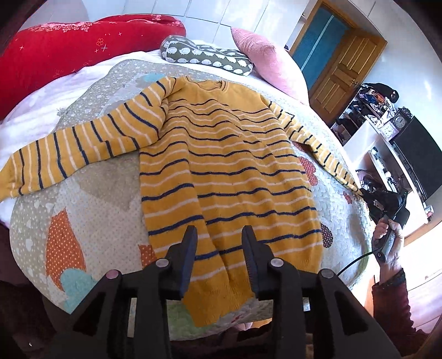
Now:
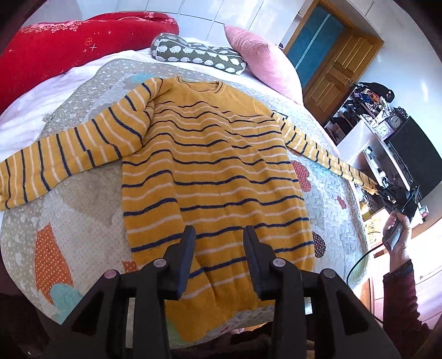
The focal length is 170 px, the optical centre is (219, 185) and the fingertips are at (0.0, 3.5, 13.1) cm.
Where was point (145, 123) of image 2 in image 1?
[161, 118]
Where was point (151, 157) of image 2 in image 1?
[168, 148]
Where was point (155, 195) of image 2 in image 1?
[173, 181]
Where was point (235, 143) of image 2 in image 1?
[245, 138]
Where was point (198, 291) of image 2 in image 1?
[213, 273]
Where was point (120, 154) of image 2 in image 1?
[138, 145]
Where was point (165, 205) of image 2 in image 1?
[182, 190]
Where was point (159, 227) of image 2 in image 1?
[177, 210]
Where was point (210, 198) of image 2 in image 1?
[224, 186]
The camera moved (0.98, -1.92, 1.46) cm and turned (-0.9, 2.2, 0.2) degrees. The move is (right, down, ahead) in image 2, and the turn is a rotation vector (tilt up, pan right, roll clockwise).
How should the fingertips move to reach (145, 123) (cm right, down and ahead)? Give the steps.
Match in image 1: (161, 118)
Lens distortion: too large to triangulate
Estimated depth ≈ 24.3 cm
Right of the camera ≈ -11.9 cm
Down from the camera ≈ -10.0 cm
Offset = (right, down, depth) − fingertips = (-11.9, -10.0, 24.3) − (0.0, 3.5, 13.1) = (-11.9, -13.5, 11.2) cm
If I closed now, would that point be between the fingertips? no
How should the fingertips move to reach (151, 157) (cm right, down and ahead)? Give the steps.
Match in image 1: (168, 148)
Lens distortion: small
Without the rotation = (168, 148) rotated by (0.9, -2.2, -0.2) degrees = (160, 145)
Shift in y = 145 − 157 = -12 px
Pixels from centre = 145 − 185 = -40 px
Depth = (focal length × move down − pixels from centre × move ahead) ÷ shift = (170 × (-1.92) − (-40) × 1.46) ÷ (-12) = (-326.4 − (-58.4)) ÷ (-12) = -268 ÷ (-12) = 22.3 cm
Right of the camera ≈ -9.6 cm
Down from the camera ≈ -3.9 cm
Offset = (right, down, depth) − fingertips = (-9.6, -3.9, 22.3) − (0.0, 3.5, 13.1) = (-9.6, -7.4, 9.2) cm
If I closed now, would that point be between the fingertips? no
